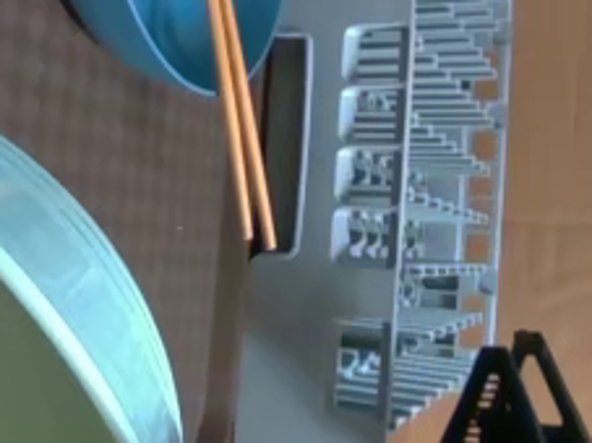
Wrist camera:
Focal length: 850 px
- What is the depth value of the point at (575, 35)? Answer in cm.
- 108.9 cm.
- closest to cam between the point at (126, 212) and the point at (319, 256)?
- The point at (126, 212).
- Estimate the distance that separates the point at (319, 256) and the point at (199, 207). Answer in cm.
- 10.3 cm.
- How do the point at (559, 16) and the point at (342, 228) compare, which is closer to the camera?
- The point at (342, 228).
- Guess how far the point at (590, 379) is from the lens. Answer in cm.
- 104.7 cm.
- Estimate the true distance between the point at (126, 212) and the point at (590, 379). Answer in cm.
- 78.1 cm.
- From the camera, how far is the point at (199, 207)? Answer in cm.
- 49.4 cm.
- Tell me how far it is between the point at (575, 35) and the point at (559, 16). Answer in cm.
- 3.0 cm.
